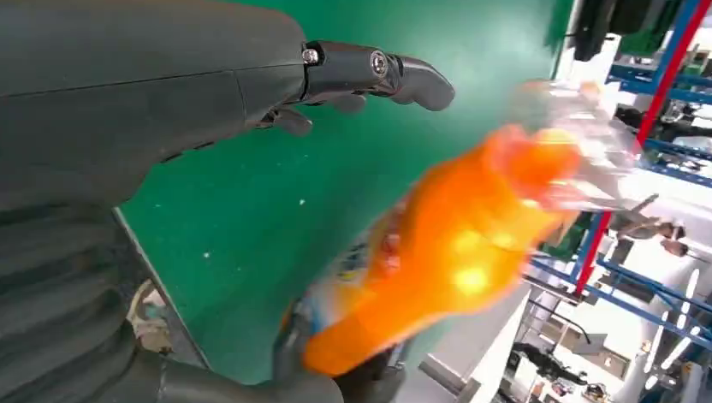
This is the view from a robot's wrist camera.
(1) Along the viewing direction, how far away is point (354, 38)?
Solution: 31.5 cm
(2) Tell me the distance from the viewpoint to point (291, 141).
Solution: 30.7 cm
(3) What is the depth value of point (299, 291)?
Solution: 38.5 cm
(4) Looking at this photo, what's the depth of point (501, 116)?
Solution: 58.8 cm
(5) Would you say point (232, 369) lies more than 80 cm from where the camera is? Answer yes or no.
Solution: no
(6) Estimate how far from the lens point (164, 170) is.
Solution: 24.0 cm
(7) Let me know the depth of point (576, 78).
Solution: 79.8 cm
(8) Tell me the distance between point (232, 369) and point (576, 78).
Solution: 87.0 cm
